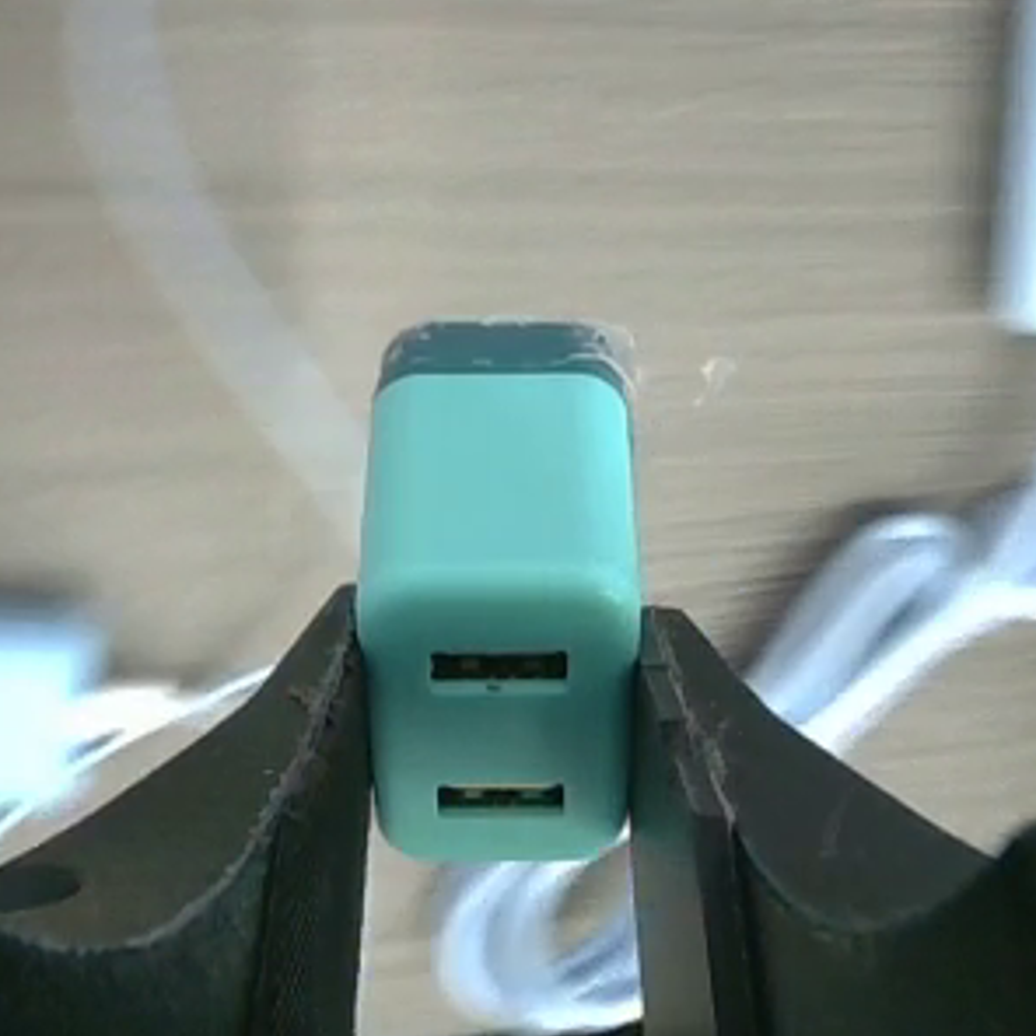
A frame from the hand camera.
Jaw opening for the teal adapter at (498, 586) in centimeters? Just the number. 2.5
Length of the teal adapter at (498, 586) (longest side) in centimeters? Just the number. 5.6
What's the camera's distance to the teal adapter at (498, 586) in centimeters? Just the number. 12.3
